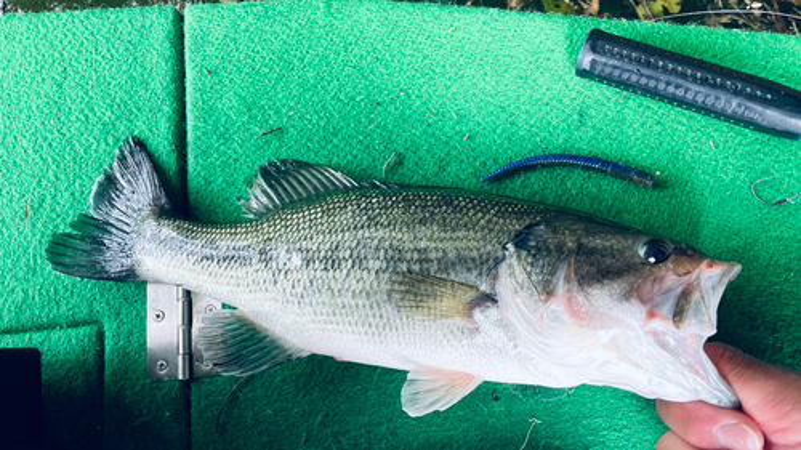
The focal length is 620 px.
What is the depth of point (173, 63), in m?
0.376
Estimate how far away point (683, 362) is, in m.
0.254
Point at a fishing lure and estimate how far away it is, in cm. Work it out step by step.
Position in the image: (577, 162)
Endpoints: (484, 176), (656, 176)
Span in the image = 656 − 484 = 172 px
Physical span ≈ 9.6 cm
Depth = focal length × physical span ÷ span in the image = 620 × 9.6 ÷ 172 = 34.6 cm
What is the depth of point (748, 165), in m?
0.359
